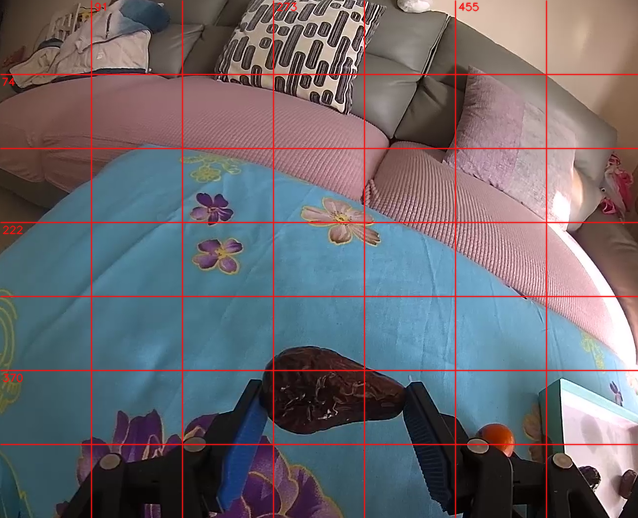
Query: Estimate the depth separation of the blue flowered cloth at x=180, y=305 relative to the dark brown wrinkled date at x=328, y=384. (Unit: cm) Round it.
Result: Roughly 10 cm.
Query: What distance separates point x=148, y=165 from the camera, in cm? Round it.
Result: Roughly 31 cm.
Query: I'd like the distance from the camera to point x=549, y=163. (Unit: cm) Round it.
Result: Roughly 61 cm.
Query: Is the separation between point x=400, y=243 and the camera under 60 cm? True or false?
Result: True.
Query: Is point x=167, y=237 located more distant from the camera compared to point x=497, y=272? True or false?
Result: False.
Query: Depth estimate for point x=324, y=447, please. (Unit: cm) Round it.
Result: Roughly 15 cm.
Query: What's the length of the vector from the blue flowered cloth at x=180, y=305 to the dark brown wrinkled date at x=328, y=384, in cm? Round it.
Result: Roughly 14 cm.
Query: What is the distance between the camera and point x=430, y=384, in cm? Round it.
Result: Roughly 21 cm.
